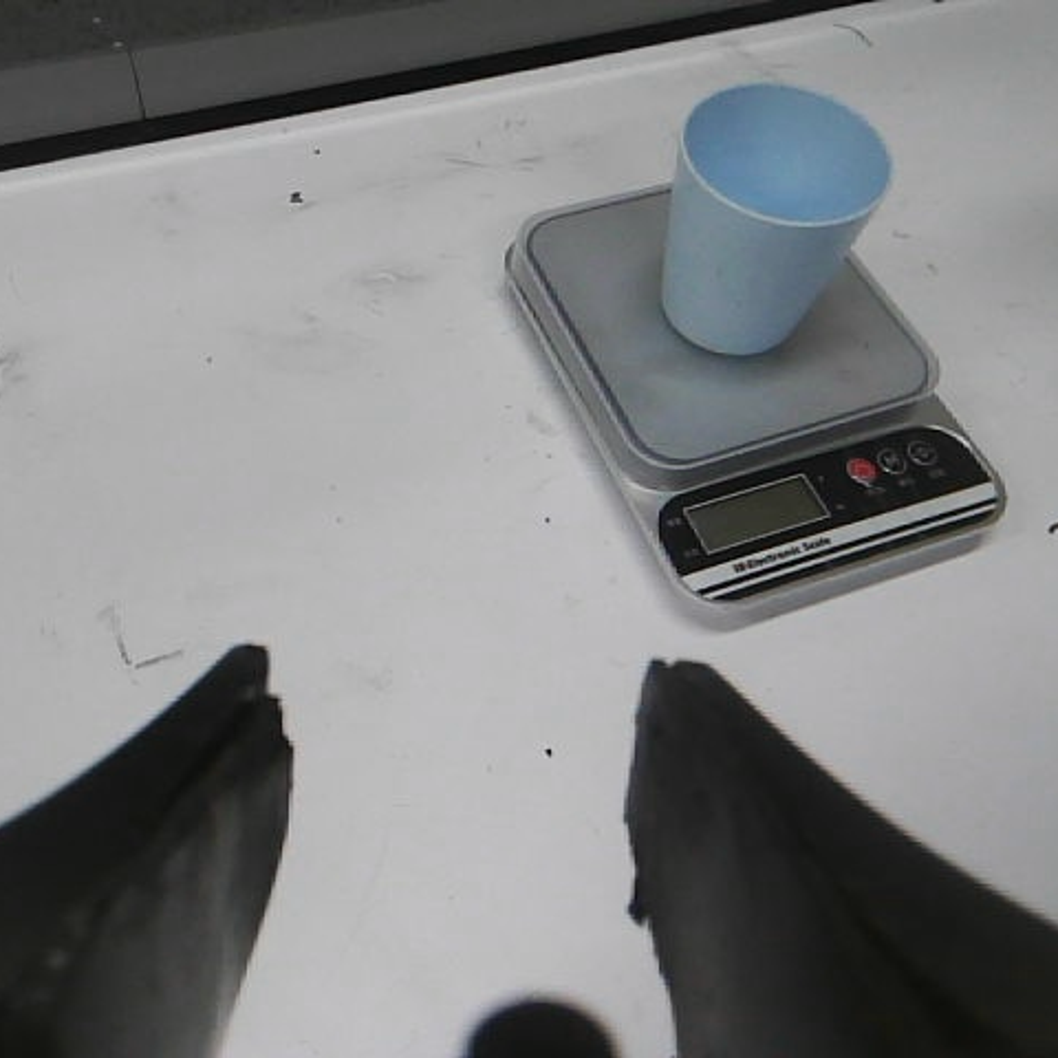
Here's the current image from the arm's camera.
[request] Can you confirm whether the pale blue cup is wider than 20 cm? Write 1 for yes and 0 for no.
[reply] 0
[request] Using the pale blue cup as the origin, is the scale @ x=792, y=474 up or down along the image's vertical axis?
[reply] down
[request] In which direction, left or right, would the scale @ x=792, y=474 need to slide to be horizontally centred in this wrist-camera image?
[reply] left
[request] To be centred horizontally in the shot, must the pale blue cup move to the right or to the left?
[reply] left
